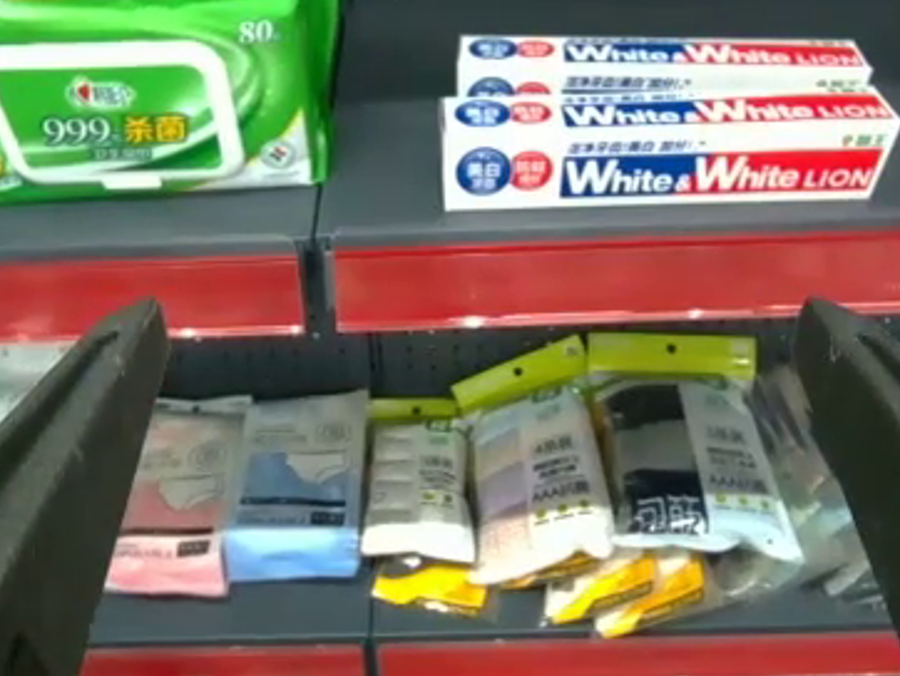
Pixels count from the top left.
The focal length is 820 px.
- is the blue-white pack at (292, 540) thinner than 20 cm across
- Yes.
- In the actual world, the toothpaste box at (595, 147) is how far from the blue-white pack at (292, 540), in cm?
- 48.7 cm.
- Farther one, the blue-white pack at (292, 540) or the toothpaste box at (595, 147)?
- The blue-white pack.
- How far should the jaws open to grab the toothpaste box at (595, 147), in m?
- 0.051 m.
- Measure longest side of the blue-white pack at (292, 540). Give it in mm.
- 183 mm.
